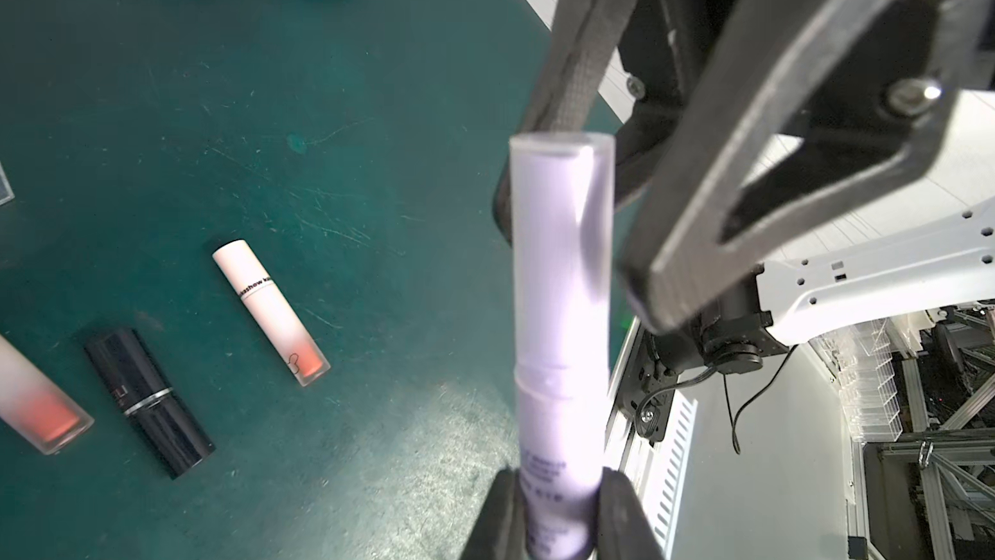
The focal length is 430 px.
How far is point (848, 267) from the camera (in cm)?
36.6
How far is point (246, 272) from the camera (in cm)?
26.0
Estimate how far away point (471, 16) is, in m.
0.488
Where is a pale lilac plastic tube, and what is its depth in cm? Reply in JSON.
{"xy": [559, 162], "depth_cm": 6.6}
